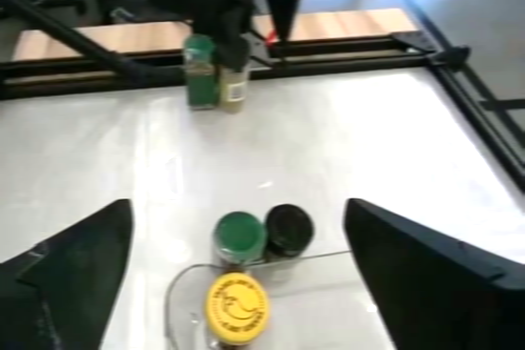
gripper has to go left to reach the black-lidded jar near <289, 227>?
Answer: no
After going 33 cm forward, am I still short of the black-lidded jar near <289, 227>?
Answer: no
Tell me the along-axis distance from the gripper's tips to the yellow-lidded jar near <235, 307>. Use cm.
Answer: 10.2
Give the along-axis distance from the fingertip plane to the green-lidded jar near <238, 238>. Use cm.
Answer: 15.4
